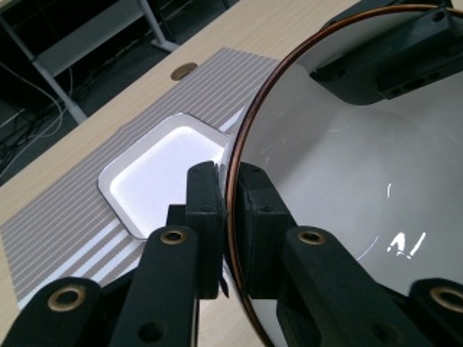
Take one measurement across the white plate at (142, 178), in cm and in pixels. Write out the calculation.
Real span ≈ 15.2 cm
Edges: (116, 212), (212, 129)
Span in pixels = √((212 − 116)² + (212 − 129)²) = 127 px
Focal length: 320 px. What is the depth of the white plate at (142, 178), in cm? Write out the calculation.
Depth = focal length × real span / span in pixels = 320 × 15.2 / 127 = 38.3 cm
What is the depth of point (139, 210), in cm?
35.9
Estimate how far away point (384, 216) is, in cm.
14.3
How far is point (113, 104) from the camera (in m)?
0.553
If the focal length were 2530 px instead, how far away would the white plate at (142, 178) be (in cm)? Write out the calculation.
Depth = focal length × real span / span in pixels = 2530 × 15.2 / 127 = 302.8 cm
